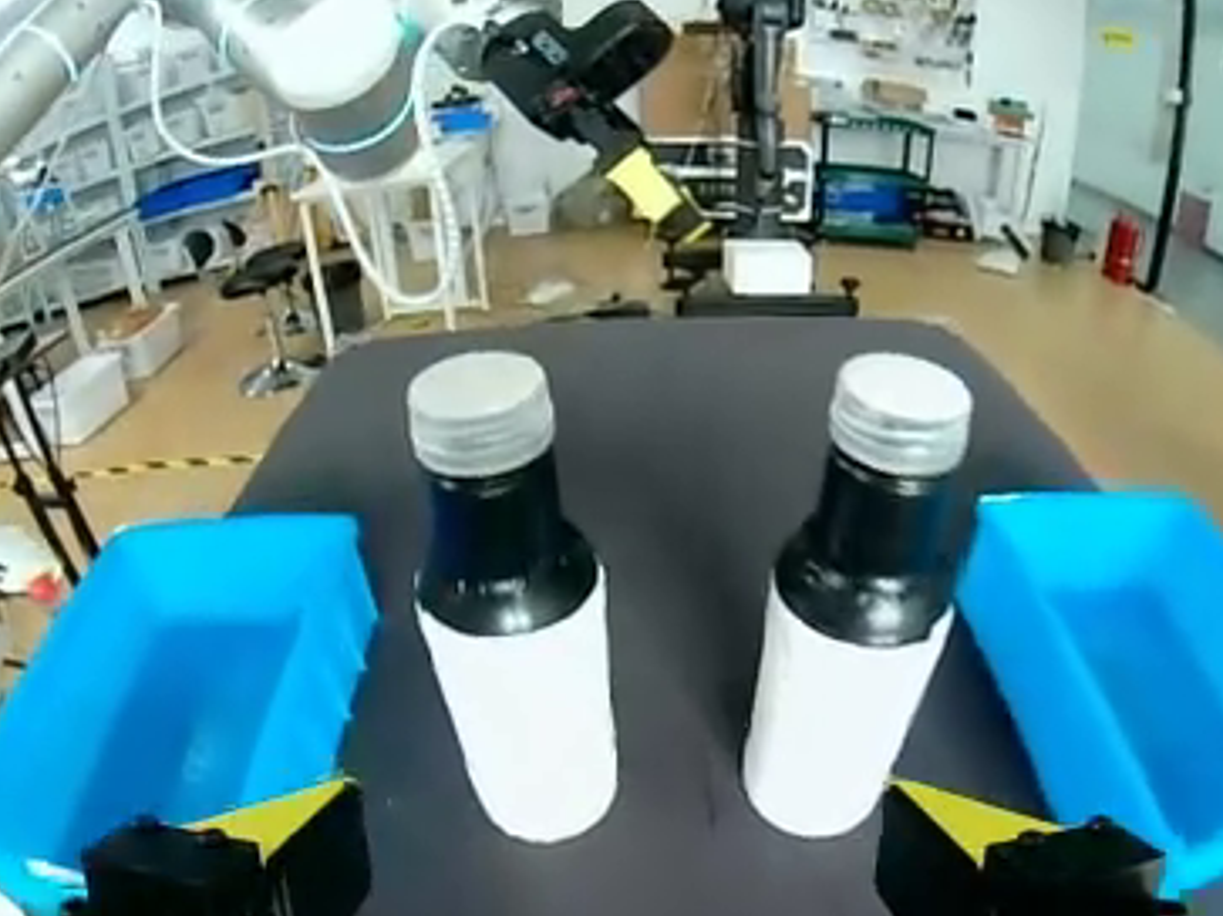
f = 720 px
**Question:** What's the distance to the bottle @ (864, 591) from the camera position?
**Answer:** 21.0 cm

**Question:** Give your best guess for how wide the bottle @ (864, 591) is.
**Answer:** 6.0 cm

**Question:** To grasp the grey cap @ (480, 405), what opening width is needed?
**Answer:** 3.7 cm

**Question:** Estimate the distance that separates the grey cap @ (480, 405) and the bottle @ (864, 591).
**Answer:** 12.4 cm

